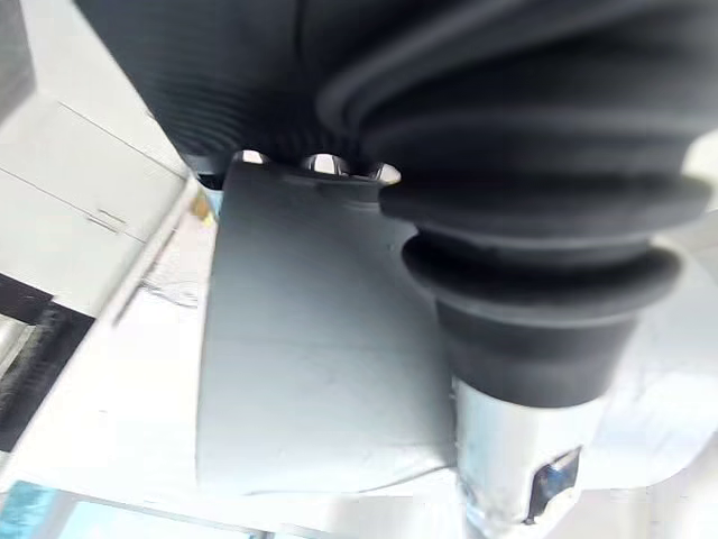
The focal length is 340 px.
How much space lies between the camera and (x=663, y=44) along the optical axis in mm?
44

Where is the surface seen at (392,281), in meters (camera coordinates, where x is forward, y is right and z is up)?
(0.083, 0.005, -0.001)

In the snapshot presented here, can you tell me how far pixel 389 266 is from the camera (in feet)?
0.277

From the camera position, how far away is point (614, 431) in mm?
89

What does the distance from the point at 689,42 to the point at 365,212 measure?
64 mm

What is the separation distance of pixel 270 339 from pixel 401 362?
0.031 metres

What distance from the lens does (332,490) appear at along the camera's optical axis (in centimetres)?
8.3

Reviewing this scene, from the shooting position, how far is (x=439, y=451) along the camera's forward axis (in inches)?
3.27

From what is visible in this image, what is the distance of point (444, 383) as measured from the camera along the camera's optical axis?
0.272ft

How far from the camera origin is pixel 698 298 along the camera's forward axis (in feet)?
0.292

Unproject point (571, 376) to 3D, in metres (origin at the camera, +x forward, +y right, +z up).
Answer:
(0.064, 0.038, -0.019)

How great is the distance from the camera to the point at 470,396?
0.241ft

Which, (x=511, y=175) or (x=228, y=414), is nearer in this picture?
(x=511, y=175)

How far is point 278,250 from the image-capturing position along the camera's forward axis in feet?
0.264

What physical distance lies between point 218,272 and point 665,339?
0.363 feet

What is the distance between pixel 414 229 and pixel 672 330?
0.071 m

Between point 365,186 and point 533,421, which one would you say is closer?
point 533,421

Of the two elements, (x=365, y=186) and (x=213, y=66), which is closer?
(x=213, y=66)

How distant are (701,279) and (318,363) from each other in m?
0.104

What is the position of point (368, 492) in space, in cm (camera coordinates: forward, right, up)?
(8.7, 0.0, -5.5)
